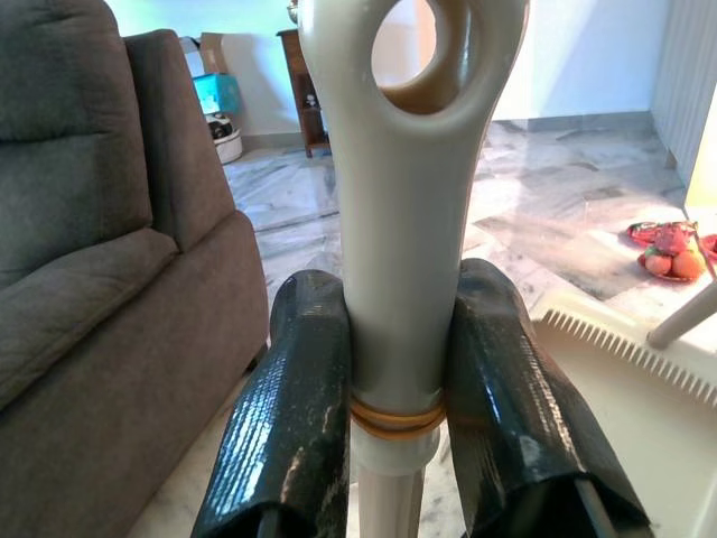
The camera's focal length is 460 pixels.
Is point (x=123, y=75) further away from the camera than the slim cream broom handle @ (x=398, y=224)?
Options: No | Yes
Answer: Yes
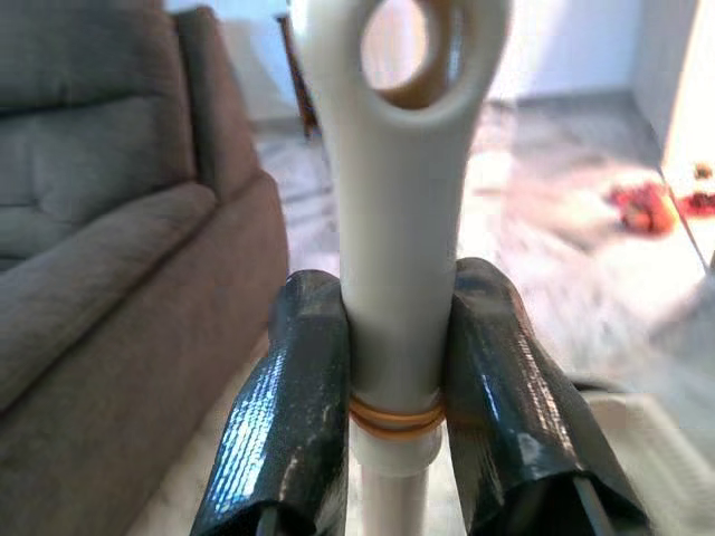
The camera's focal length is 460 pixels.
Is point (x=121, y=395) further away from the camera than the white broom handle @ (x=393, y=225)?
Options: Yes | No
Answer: Yes
